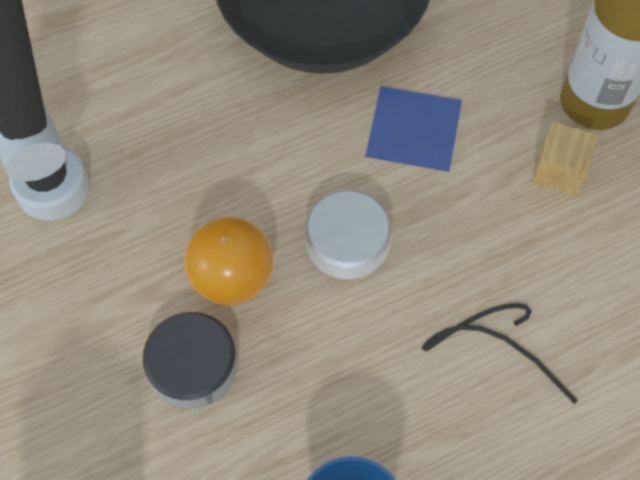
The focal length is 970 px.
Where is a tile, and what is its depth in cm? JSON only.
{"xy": [414, 129], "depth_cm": 102.5}
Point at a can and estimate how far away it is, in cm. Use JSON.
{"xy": [348, 234], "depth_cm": 93.7}
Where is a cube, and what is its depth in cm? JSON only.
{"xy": [565, 158], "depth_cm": 95.8}
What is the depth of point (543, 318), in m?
0.94
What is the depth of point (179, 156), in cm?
101.7
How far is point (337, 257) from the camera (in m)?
0.93
